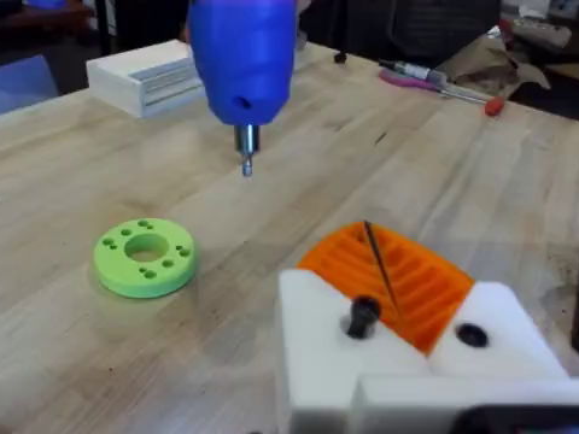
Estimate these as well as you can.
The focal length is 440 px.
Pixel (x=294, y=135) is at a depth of 25.0in.
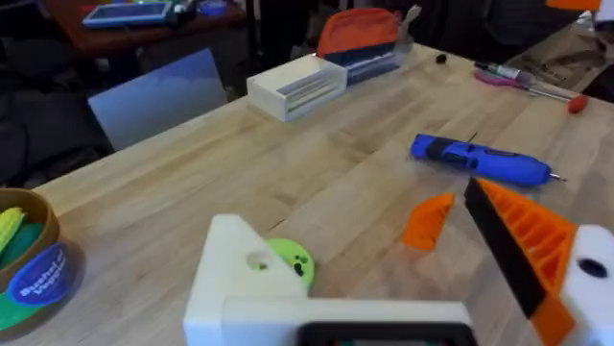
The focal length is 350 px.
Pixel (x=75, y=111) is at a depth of 56.2in.
